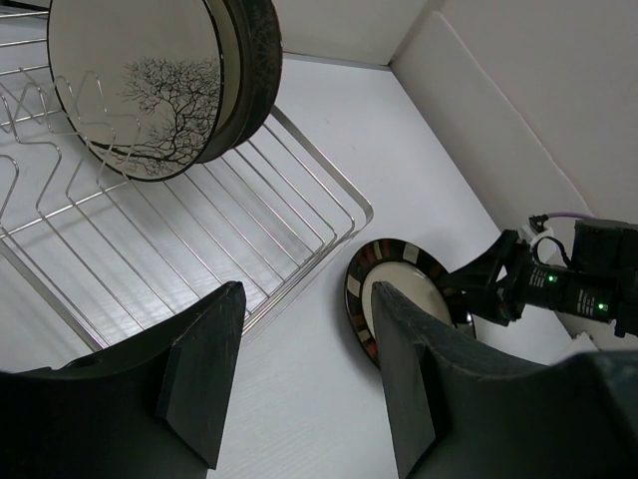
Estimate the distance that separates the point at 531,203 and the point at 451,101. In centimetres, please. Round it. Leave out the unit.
29
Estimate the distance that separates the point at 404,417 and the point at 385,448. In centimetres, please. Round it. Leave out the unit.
39
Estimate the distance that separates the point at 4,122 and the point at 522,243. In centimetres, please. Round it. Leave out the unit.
62
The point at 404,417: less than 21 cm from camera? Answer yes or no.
yes
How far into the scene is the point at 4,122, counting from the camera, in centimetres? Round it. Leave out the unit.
39
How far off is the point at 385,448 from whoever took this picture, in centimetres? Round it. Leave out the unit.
43
